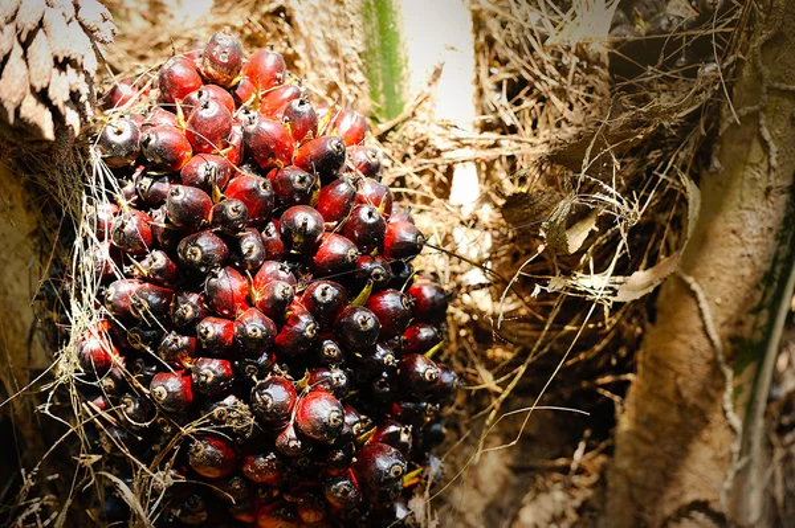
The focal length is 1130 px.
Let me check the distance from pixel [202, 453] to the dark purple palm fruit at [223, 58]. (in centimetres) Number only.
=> 24.8
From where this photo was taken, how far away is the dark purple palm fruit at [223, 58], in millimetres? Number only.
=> 719
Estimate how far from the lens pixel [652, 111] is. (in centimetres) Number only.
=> 78.2
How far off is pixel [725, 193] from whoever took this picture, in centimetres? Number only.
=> 82.5
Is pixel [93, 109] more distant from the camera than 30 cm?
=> Yes.
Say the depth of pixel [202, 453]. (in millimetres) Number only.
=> 696
